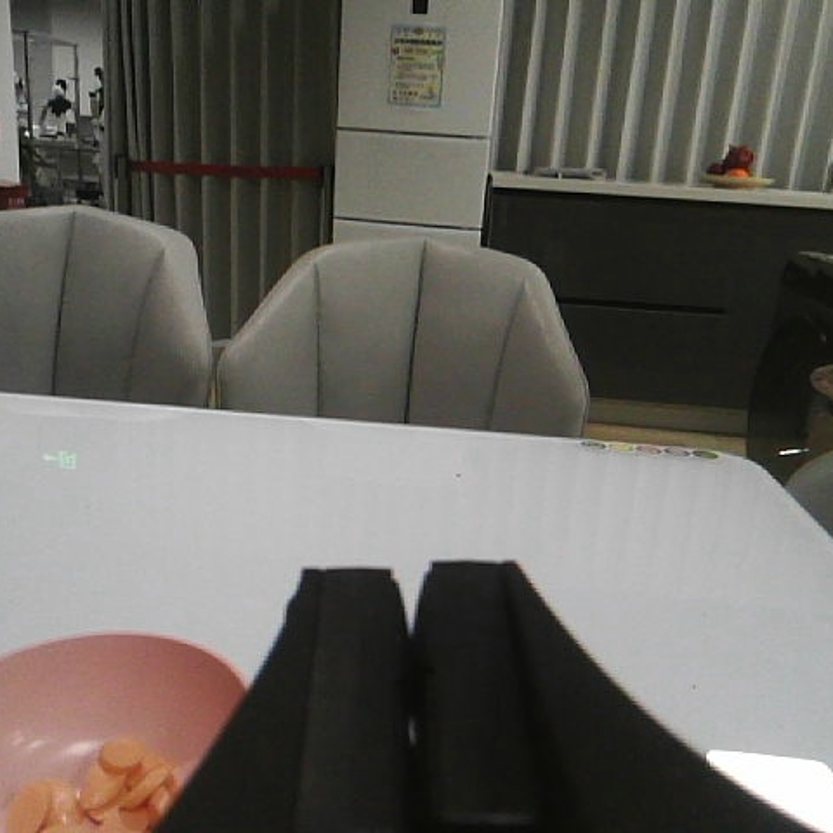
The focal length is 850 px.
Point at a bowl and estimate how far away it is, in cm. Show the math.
Position in the image: (32, 715)
Opposite edges: (40, 645), (77, 781)
Apparent size = sqrt((77 - 40)**2 + (781 - 645)**2) = 141 px
True size ~ 6.1 cm
Distance from the camera = focal length * true size / apparent size = 850 * 6.1 / 141 = 36.8 cm
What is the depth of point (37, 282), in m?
1.20
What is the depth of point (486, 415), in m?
1.14
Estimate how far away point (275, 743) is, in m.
0.08
